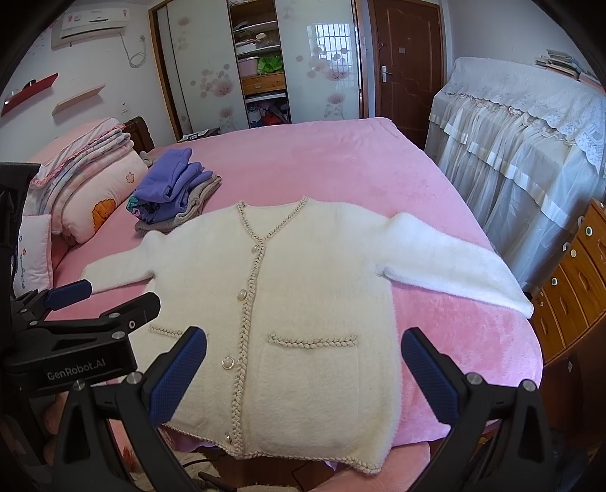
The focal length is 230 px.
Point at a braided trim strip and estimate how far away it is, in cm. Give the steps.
Location: (348, 340)
Edges: (267, 340), (356, 342)
Size in the image = √((356 - 267)² + (342 - 340)²) = 89 px
Real size ≈ 14.0 cm
Depth = focal length × real size / size in the image = 230 × 14.0 / 89 = 36.2 cm
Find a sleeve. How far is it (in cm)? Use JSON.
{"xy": [417, 255], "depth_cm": 43.6}
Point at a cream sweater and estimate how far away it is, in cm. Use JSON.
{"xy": [299, 374], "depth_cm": 31.6}
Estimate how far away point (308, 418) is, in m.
0.278
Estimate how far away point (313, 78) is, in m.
1.690
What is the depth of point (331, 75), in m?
1.650
